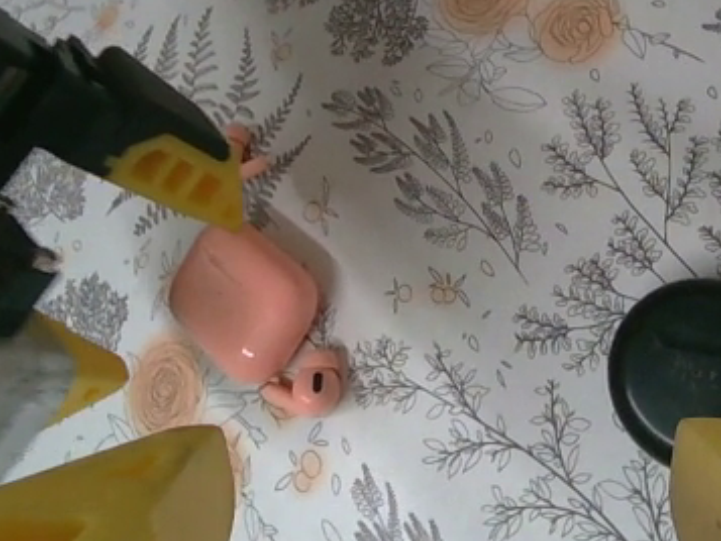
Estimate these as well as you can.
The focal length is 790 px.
**Question:** Which of the round black disc and the case at <239, 297> is the closer one to the gripper's fingertips?
**Answer:** The round black disc

**Question:** Say left or right: where is the gripper relative to the earbud in the picture?
**Answer:** Right

**Question:** Vertically in the frame, which direction is the case at <239, 297> from the earbud: down or up?
**Answer:** Up

**Question:** Say the robot moves its gripper 10 inches forward in the direction it's pointing. Would the fingertips end up short of where they'd be level with the earbud?
**Answer:** No

